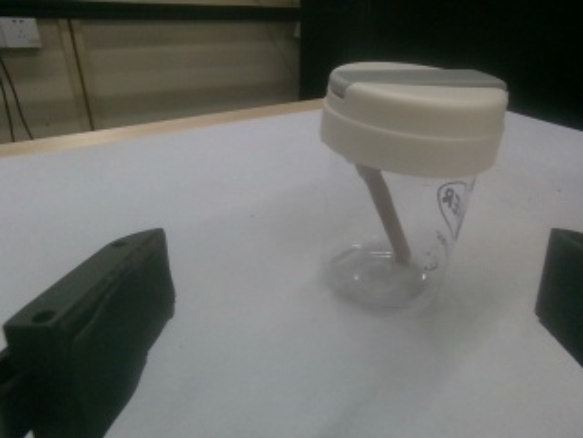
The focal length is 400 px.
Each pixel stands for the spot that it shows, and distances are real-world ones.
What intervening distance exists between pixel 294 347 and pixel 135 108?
1494 millimetres

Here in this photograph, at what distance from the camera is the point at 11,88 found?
1.214m

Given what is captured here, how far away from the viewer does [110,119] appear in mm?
1449

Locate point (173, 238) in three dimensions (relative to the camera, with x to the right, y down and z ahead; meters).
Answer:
(-0.076, 0.012, 0.263)

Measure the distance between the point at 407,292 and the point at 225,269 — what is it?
106 millimetres

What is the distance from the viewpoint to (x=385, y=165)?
156 millimetres

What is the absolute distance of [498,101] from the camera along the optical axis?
0.502 ft

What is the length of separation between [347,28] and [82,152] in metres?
1.229

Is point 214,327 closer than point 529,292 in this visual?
Yes

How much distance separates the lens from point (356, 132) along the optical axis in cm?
15.8

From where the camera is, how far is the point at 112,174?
0.335m

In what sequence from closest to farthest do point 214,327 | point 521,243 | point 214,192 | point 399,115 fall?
point 399,115
point 214,327
point 521,243
point 214,192

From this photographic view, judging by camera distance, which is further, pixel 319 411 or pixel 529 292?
pixel 529 292

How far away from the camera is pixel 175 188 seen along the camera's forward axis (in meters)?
0.320

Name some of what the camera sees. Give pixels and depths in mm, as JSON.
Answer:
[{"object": "cup", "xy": [405, 203], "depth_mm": 167}]

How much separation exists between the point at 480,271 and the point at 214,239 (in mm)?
173

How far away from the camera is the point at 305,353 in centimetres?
18.8

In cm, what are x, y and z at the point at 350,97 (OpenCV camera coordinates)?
(2.4, -4.8, 15.7)
